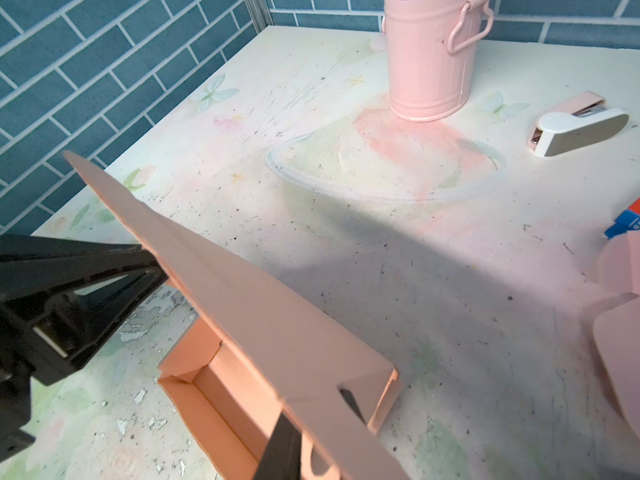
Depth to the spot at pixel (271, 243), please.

297 mm

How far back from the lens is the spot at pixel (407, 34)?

266 mm

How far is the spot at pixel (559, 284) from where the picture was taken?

203 mm

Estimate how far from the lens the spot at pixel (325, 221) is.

293 mm

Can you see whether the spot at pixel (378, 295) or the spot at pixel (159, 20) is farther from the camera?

the spot at pixel (159, 20)

